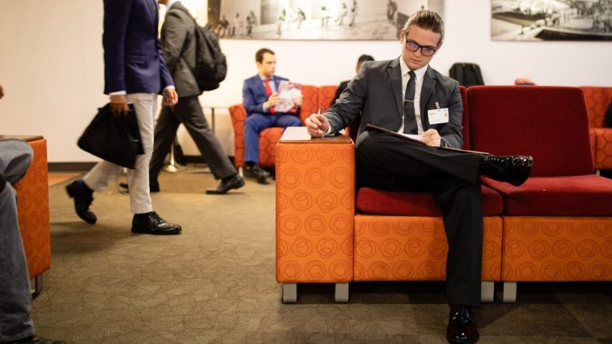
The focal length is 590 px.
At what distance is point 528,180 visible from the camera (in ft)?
8.01

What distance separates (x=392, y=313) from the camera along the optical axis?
2110 millimetres

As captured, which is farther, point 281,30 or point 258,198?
point 281,30

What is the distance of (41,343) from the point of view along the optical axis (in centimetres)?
169

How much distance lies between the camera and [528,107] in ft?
8.71

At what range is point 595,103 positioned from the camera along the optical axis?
19.6ft

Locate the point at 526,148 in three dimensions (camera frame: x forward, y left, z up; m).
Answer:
(2.62, -0.98, 0.10)

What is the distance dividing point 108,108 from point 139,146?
24 cm

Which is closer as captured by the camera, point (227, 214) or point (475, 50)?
point (227, 214)

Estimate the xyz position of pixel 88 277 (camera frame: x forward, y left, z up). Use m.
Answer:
(2.51, 0.92, -0.45)

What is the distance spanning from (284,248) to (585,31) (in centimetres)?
543

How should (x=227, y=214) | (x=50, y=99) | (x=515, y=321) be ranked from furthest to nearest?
(x=50, y=99) → (x=227, y=214) → (x=515, y=321)

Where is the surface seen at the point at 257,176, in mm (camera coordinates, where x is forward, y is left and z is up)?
(5293, 431, -36)

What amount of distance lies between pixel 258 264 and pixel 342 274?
2.12ft

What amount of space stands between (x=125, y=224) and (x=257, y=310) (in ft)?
5.52

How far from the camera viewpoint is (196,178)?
5.49 metres

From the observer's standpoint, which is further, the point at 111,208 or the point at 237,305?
the point at 111,208

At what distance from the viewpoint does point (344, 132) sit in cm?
250

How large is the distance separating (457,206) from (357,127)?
75 centimetres

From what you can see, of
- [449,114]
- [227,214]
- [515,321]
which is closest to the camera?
[515,321]

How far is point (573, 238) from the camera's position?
2.17 metres

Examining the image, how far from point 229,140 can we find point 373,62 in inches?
163

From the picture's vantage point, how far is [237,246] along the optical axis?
9.94 ft
